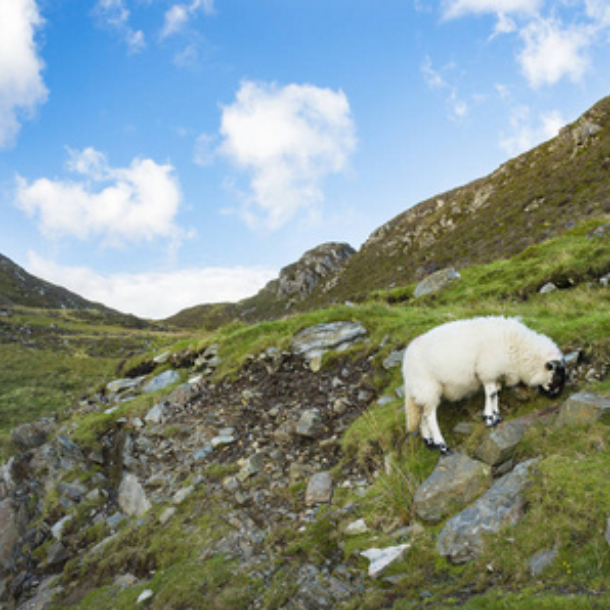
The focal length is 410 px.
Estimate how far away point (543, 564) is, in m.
4.141
